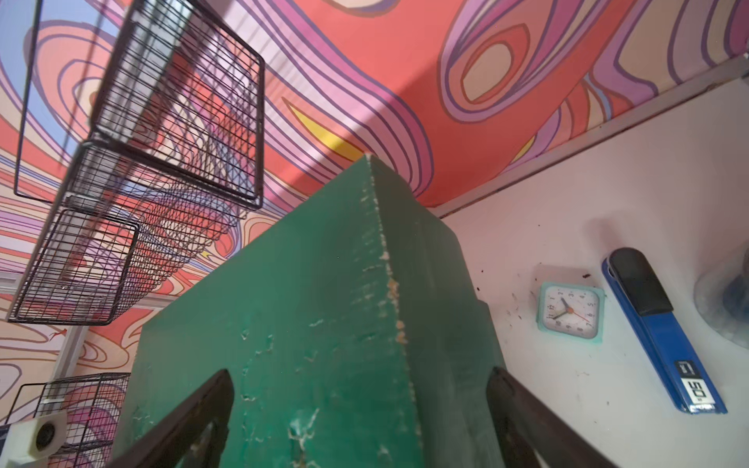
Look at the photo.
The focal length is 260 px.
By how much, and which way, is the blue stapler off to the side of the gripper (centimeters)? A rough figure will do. Right by 27 cm.
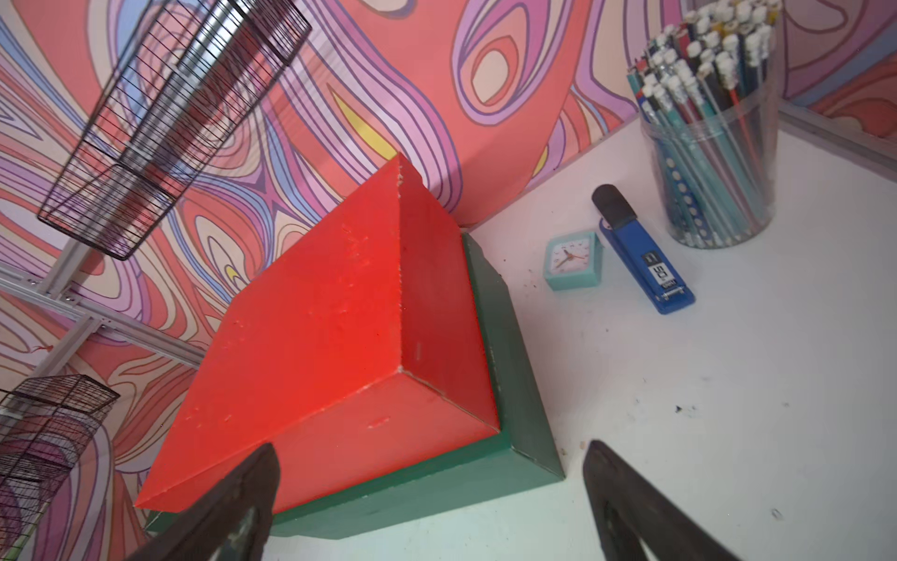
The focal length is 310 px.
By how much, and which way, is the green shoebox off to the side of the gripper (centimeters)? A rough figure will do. Right by 6 cm.
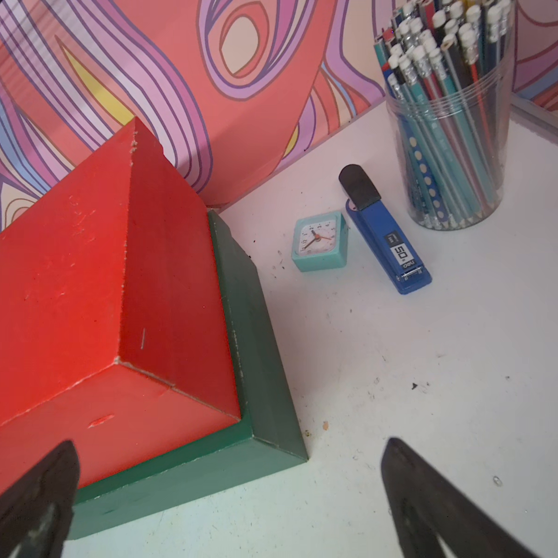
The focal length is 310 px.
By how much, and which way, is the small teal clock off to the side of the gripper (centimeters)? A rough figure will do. Right by 11 cm.
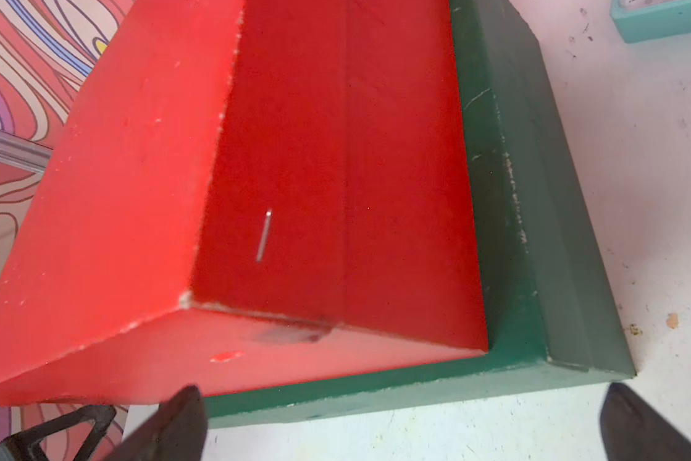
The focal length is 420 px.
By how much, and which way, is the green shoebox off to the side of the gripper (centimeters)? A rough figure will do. Right by 6 cm.
